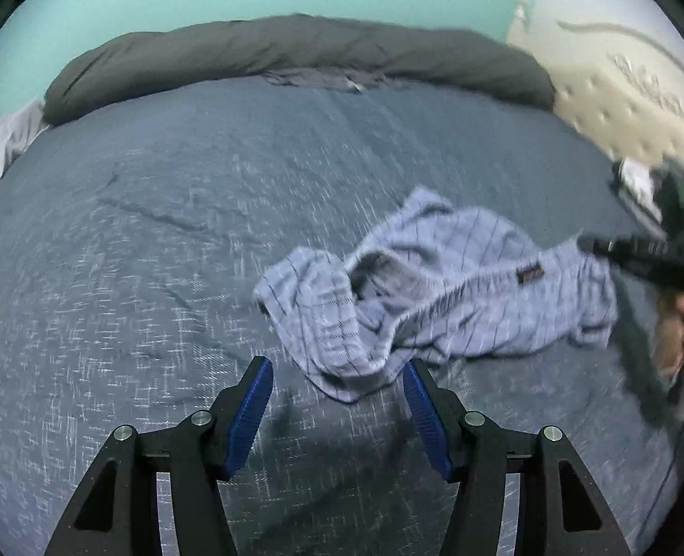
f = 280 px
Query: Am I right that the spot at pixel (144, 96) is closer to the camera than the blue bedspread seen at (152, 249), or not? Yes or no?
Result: no
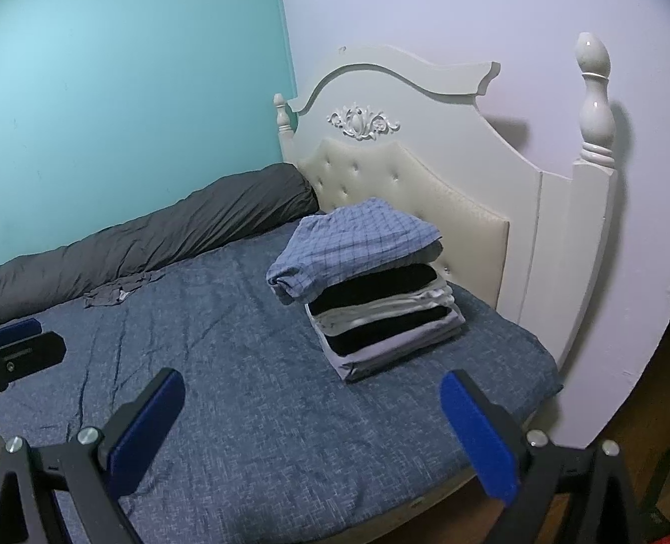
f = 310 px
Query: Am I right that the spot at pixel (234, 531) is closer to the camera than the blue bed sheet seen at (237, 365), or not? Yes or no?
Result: yes
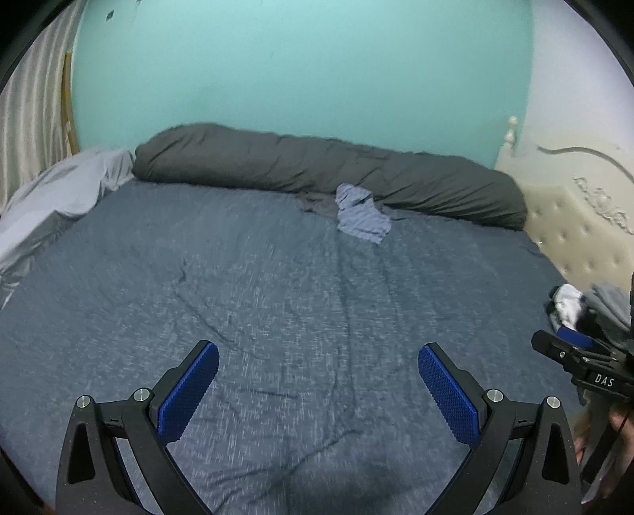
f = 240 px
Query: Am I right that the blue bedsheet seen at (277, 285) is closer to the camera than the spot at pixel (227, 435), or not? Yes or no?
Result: no
